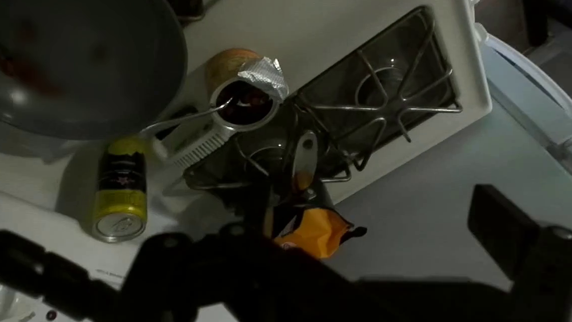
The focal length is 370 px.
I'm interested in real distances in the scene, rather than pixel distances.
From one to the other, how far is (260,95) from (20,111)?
0.827ft

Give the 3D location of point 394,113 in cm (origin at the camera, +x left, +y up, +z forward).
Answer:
(-17.5, 7.7, 58.9)

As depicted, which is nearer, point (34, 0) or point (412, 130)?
point (34, 0)

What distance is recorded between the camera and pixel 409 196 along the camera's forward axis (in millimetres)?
724

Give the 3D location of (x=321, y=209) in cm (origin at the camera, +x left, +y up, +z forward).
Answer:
(-5.1, -6.9, 52.1)

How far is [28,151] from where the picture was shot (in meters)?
0.471

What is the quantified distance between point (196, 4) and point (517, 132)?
59.7 centimetres

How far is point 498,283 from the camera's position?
0.596 meters

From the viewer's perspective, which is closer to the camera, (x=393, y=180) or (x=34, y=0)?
(x=34, y=0)

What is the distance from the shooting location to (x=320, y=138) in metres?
0.611

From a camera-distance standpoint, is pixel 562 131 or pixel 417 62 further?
pixel 562 131

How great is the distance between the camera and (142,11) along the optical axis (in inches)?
14.53

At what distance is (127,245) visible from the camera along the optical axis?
1.526 ft

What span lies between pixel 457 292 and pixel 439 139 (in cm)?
66.5

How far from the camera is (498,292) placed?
9.0 centimetres

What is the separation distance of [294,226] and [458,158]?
0.399 meters

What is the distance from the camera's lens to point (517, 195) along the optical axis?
62.9 centimetres
